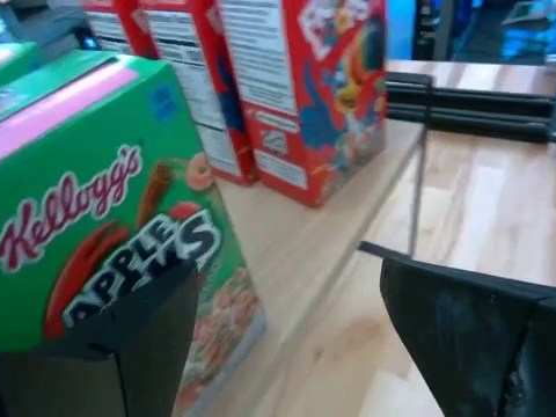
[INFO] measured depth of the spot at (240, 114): 208 millimetres
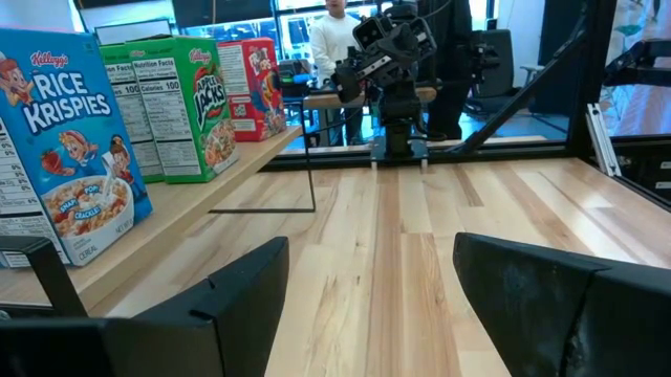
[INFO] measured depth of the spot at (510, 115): 701 millimetres
